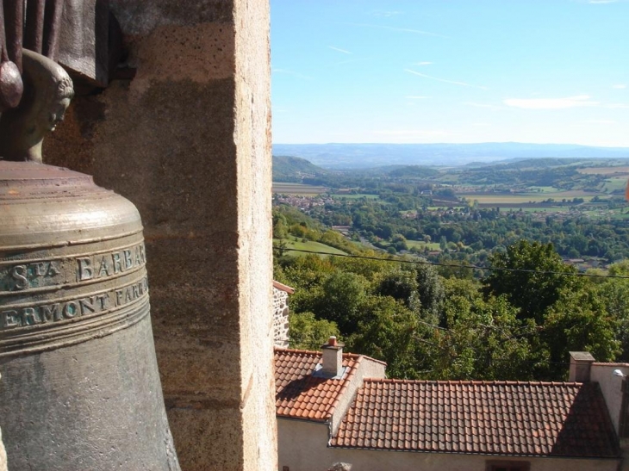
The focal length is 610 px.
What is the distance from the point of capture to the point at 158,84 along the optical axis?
6.36 ft

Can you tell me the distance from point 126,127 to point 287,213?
6020 cm

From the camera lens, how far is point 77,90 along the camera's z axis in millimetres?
1928

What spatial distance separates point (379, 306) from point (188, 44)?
75.0ft

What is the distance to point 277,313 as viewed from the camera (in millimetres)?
15367

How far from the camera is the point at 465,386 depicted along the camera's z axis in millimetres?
10852

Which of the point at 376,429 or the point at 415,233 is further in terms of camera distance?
the point at 415,233

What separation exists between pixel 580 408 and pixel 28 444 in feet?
35.2

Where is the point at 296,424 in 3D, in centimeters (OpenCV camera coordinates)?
(-29, 310, 994)

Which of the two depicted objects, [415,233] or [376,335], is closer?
[376,335]

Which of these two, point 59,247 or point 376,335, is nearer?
point 59,247

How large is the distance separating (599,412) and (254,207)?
32.6ft

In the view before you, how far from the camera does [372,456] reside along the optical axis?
9.79m

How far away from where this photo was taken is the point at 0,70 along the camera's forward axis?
47.1 inches

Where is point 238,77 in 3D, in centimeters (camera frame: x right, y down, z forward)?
(-24, -50, 193)

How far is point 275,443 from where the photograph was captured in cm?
260

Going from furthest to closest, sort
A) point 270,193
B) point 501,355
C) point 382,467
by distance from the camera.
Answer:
point 501,355, point 382,467, point 270,193

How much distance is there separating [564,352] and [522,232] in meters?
52.7

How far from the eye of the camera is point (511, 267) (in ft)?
85.7

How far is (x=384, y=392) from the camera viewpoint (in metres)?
10.9

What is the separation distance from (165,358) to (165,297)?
0.70ft

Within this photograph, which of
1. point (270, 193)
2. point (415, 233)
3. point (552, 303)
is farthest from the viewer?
point (415, 233)

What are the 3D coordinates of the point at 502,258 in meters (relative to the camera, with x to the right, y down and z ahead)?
(8.47, 1.05, 27.38)
